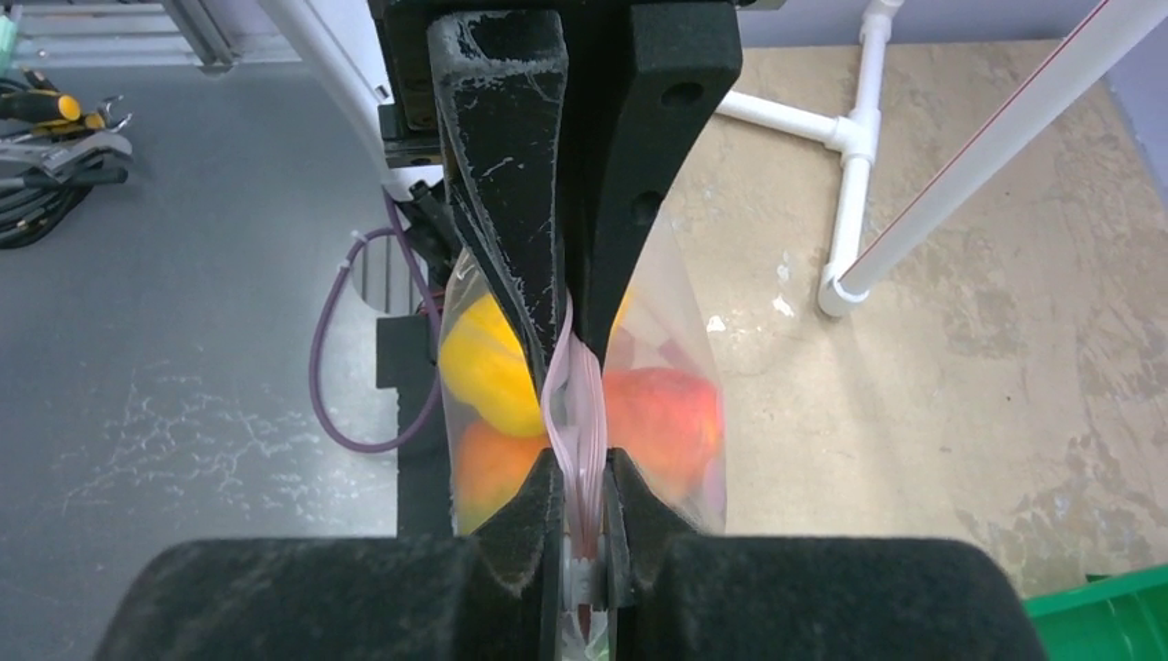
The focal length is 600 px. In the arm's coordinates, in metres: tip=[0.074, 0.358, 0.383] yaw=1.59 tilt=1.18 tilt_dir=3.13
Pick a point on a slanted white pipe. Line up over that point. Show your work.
Slanted white pipe: at (1101, 51)
Where the gripper would land: (561, 530)
Error right in the image ≈ 0.246 m
Error up in the image ≈ 0.196 m
Image right, in the arm's axes = (cos(yaw), sin(yaw)) = (cos(1.59), sin(1.59)) = (-0.019, 1.000)
Image up, in the arm's axes = (-sin(yaw), cos(yaw)) = (-1.000, -0.019)
Move = error right × image right + error up × image up = 0.246 × (-0.019, 1.000) + 0.196 × (-1.000, -0.019) = (-0.201, 0.242) m
Target = tip + move = (0.074, 0.358) + (-0.201, 0.242) = (-0.127, 0.600) m
Length of the move = √((-0.201)² + 0.242²) = 0.315 m
Lined up before moving (within 0.02 m)? 0.315 ≥ 0.02, so no
